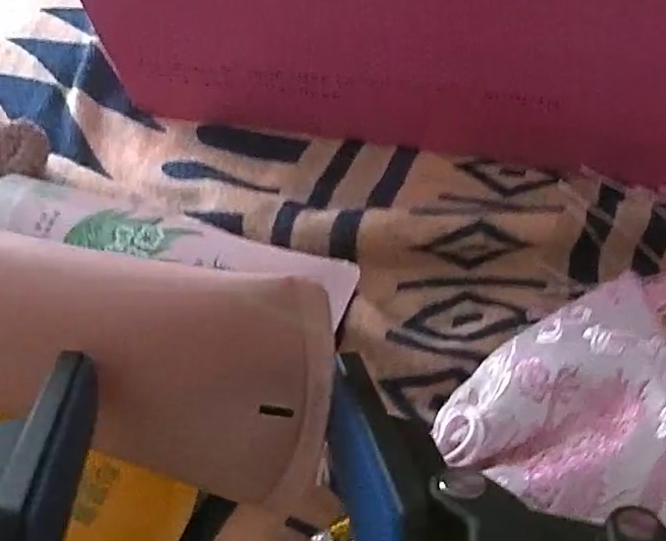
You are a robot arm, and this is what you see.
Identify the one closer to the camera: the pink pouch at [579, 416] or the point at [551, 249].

Measured from the camera, the closer of the pink pouch at [579, 416] and the point at [551, 249] is the pink pouch at [579, 416].

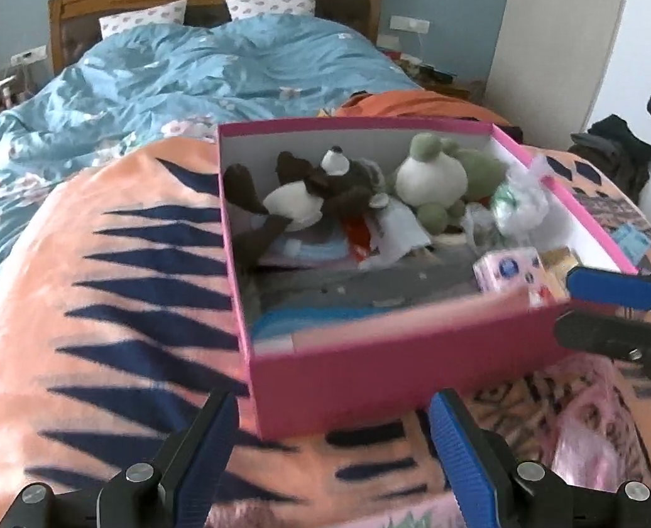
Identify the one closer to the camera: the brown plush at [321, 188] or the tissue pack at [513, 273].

Measured from the camera, the closer of the brown plush at [321, 188] and the tissue pack at [513, 273] is the tissue pack.

